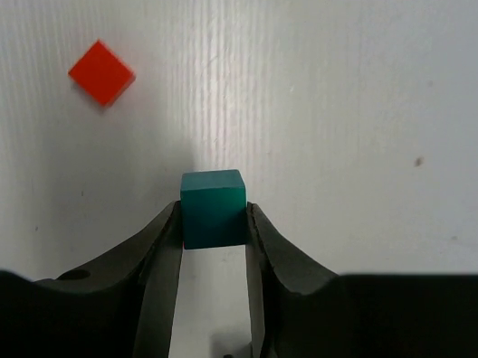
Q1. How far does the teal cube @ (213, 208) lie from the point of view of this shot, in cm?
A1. 13.8 cm, roughly.

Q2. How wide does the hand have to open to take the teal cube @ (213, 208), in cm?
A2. Looks like 2.5 cm.

